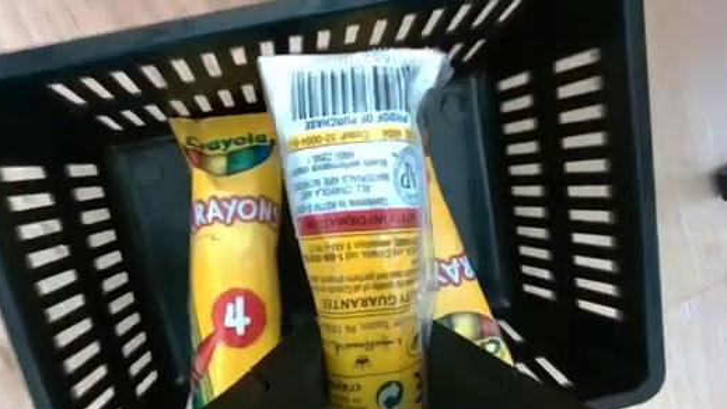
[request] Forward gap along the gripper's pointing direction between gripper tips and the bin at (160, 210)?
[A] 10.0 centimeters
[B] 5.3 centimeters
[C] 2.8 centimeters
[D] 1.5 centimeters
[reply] [B] 5.3 centimeters
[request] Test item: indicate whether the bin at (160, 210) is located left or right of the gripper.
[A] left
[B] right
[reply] [A] left
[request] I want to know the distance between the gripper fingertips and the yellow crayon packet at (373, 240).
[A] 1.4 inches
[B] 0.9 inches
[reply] [A] 1.4 inches
